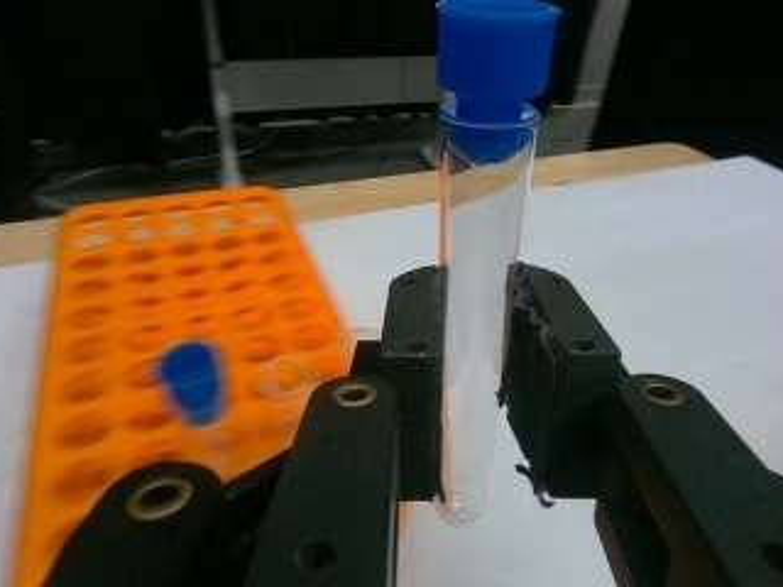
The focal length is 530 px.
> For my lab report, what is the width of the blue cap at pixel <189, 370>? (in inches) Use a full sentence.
The physical width of the blue cap at pixel <189, 370> comes out to 0.5 inches.
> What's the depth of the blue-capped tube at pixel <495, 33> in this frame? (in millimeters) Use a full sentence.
From the viewpoint of this photo, the blue-capped tube at pixel <495, 33> is 56 millimeters away.
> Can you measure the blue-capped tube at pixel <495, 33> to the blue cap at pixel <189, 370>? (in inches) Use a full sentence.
Taking depth into account, the blue-capped tube at pixel <495, 33> and the blue cap at pixel <189, 370> are 4.5 inches apart.
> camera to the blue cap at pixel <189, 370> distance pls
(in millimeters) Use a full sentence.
From where the picture was taken, the blue cap at pixel <189, 370> is about 136 millimeters away.
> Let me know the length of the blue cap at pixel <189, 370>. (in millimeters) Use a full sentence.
Based on the photo, the length of the blue cap at pixel <189, 370> is estimated at 23 millimeters.
